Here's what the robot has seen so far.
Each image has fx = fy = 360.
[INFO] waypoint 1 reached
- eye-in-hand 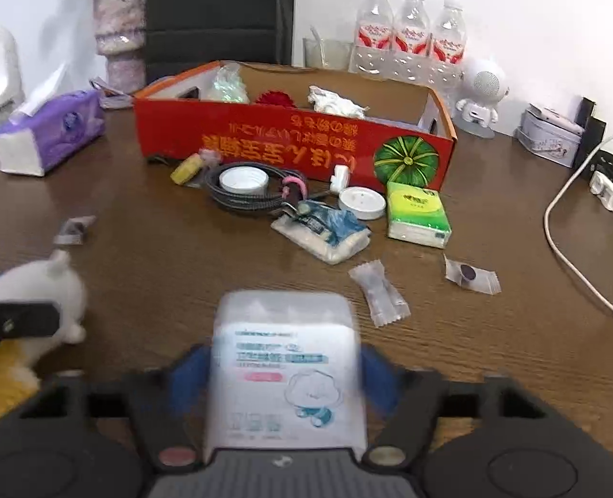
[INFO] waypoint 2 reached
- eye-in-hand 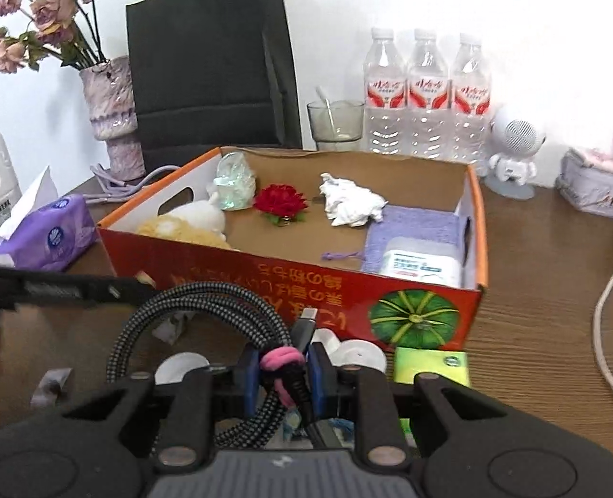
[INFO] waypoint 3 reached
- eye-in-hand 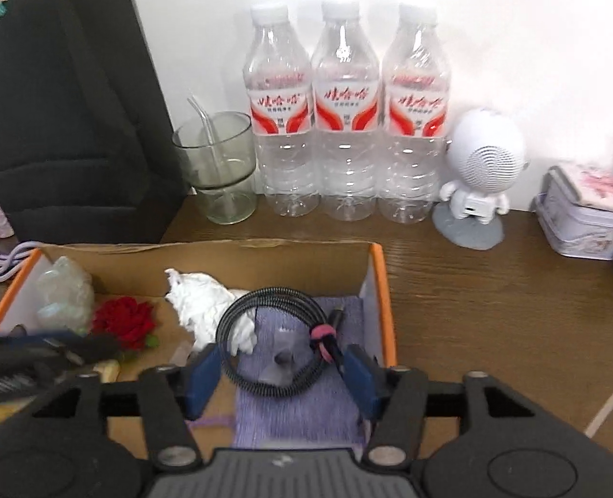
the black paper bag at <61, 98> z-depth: 24.6 centimetres
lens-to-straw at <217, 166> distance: 33.5 centimetres
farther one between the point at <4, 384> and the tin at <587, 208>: the tin at <587, 208>
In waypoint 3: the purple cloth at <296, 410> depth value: 23.0 centimetres
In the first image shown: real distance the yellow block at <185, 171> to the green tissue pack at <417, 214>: 20.9 centimetres
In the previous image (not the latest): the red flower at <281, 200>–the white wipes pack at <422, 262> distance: 20.2 centimetres
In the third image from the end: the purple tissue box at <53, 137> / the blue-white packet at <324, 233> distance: 33.7 centimetres
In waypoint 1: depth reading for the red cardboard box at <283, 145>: 31.9 centimetres
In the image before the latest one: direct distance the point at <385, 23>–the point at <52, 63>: 77.7 centimetres
